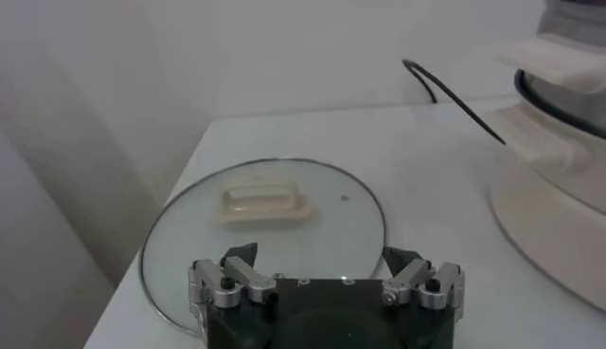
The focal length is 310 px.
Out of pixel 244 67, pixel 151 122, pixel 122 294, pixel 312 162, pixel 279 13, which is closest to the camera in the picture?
pixel 122 294

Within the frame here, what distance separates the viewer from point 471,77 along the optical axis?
0.594 meters

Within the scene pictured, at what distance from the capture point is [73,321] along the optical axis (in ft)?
1.913

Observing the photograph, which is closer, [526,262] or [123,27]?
[526,262]

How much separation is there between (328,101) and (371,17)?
16.5 centimetres

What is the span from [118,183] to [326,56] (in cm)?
55.3

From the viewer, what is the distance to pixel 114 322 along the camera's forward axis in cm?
28.8

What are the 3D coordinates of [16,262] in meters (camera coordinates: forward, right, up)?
(0.488, -0.452, -0.130)

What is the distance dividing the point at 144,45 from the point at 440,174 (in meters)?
0.545

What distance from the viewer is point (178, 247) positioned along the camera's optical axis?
35.2 centimetres

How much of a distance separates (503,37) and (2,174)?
0.866 m

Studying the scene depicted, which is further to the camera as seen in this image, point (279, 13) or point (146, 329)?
point (279, 13)

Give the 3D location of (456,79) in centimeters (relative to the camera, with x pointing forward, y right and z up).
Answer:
(59.4, 29.4, 19.2)

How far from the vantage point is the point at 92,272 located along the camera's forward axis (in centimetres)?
64.3

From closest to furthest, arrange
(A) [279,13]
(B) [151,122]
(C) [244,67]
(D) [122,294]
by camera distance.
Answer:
(D) [122,294]
(A) [279,13]
(C) [244,67]
(B) [151,122]

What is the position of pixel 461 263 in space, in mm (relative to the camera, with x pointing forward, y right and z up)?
(307, 156, -82)

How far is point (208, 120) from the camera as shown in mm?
641

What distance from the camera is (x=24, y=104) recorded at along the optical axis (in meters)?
0.620

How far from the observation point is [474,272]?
0.296m

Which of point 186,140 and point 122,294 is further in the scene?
point 186,140

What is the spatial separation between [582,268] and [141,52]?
67.9 cm

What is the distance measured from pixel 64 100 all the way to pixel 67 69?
0.066 meters

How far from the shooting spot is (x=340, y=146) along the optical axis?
0.511m
